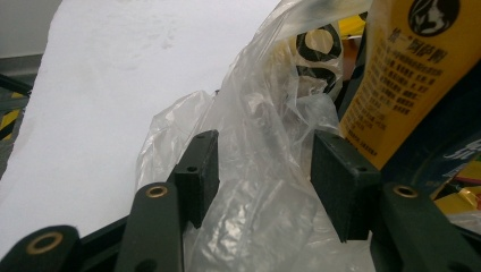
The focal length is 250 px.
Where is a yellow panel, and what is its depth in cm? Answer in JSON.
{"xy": [414, 73], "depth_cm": 6.6}
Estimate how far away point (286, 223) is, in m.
0.119
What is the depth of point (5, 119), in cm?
98.8
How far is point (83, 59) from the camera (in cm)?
24.8
